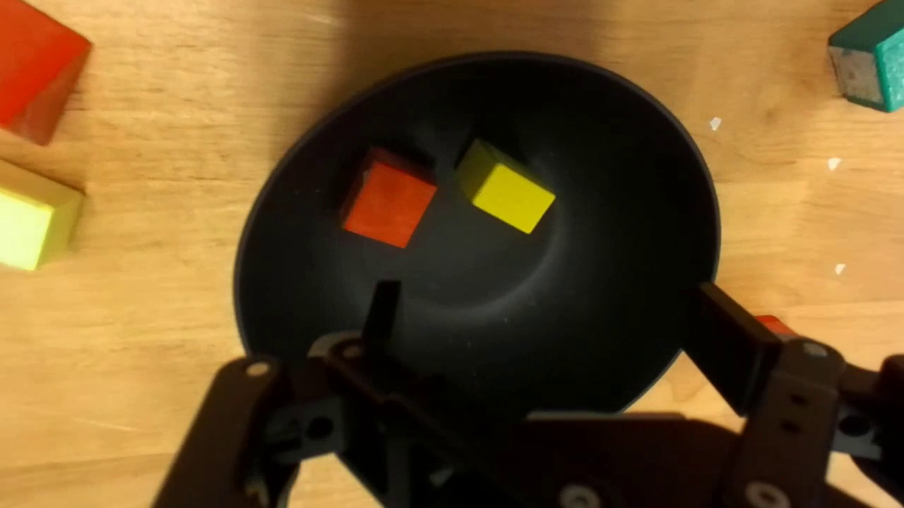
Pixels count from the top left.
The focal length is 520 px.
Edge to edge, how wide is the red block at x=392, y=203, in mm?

27mm

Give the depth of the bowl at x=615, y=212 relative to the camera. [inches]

8.5in

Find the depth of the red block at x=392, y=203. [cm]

20.2cm

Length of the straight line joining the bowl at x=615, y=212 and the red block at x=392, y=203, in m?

0.093m

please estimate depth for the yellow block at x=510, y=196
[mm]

193mm

